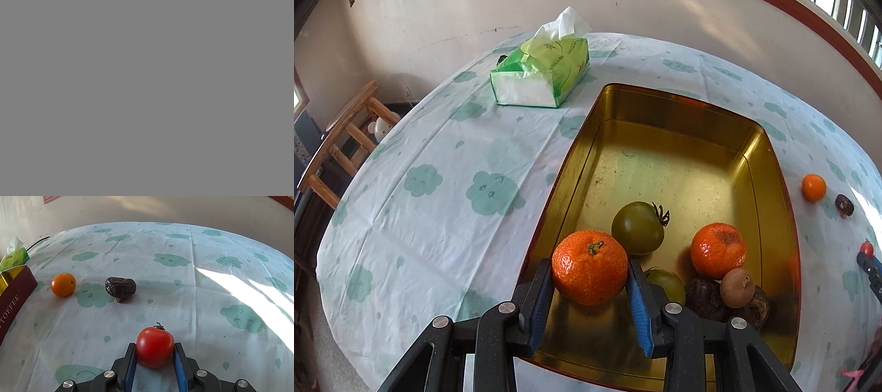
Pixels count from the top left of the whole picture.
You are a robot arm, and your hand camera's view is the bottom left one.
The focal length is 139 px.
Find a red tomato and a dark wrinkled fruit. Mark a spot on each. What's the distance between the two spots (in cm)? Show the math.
Red tomato: pixel (155, 346), depth ≈ 10.3 cm
Dark wrinkled fruit: pixel (120, 289), depth ≈ 15.2 cm
Difference across the image ≈ 6.4 cm
Depth difference = 15.2 - 10.3 = 4.9 cm
Straight-line distance = √(difference across the image² + depth difference²) = √(6.4² + 4.9²) = 8.1 cm
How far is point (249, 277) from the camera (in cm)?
20.6
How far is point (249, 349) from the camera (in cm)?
12.3
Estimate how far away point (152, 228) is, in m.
0.355
